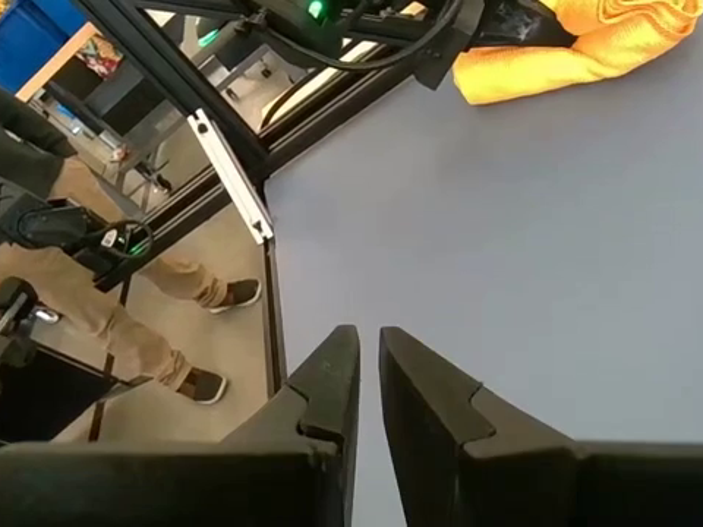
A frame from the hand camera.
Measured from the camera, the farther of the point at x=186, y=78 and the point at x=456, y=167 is the point at x=186, y=78.
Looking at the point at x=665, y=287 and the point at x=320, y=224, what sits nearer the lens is the point at x=665, y=287.
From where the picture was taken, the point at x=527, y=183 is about 350 mm away.
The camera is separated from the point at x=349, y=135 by 523 mm.
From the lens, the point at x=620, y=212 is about 298 mm away.
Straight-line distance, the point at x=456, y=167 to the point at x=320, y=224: 136 mm.
